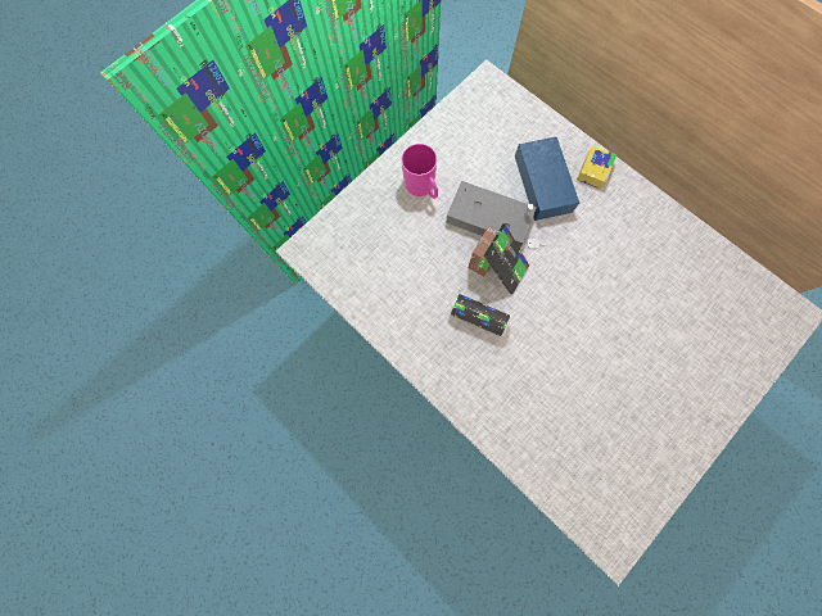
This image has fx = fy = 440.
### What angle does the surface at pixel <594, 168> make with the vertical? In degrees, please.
Around 89 deg.

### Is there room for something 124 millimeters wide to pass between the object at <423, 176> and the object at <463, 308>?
Yes.

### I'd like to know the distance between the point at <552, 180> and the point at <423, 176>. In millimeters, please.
Around 316 millimeters.

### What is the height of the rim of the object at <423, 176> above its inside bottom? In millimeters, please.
Around 104 millimeters.

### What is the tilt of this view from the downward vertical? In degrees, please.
Around 15 deg.

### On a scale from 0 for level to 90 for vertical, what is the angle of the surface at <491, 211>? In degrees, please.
Around 0 deg.

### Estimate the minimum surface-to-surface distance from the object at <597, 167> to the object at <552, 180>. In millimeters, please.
Around 37 millimeters.

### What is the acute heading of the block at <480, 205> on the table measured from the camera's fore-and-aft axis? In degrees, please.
Around 63 deg.

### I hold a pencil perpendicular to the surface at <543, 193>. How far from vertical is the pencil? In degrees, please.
Around 0 deg.

